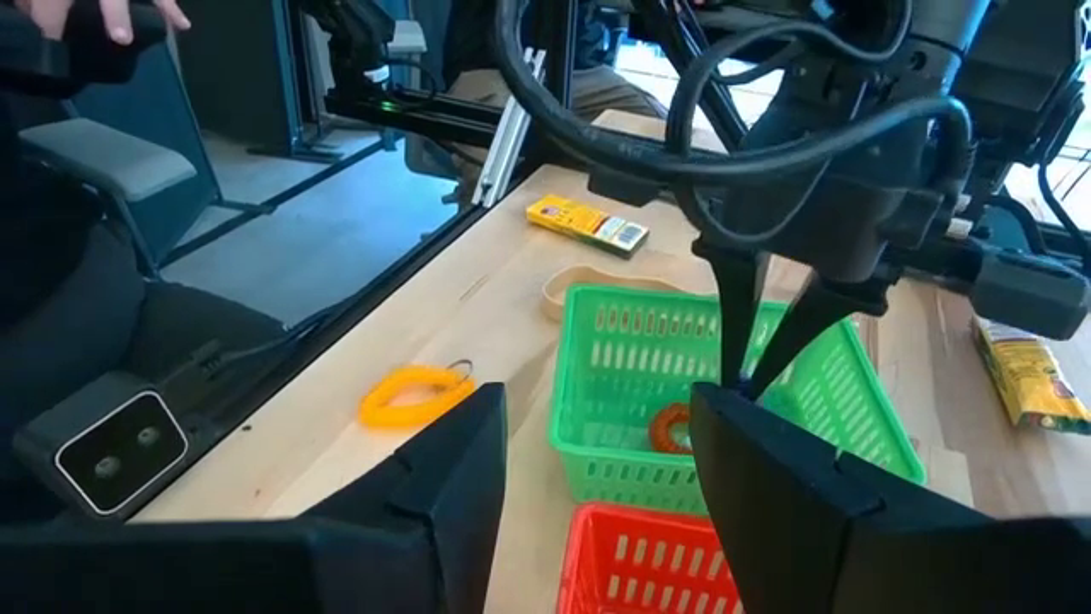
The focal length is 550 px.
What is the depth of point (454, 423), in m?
0.083
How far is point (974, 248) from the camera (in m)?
0.197
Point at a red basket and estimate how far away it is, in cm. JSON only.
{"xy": [645, 565], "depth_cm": 20.9}
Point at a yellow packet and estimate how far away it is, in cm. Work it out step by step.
Position in the image: (1044, 403)
Edges: (1001, 394), (1056, 360)
Span in the image = sqrt((1056 - 1001)^2 + (394 - 360)^2) = 65 px
True span: about 3.7 cm
Depth = focal length * true span / span in the image = 550 * 3.7 / 65 = 31.3 cm
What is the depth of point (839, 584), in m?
0.061
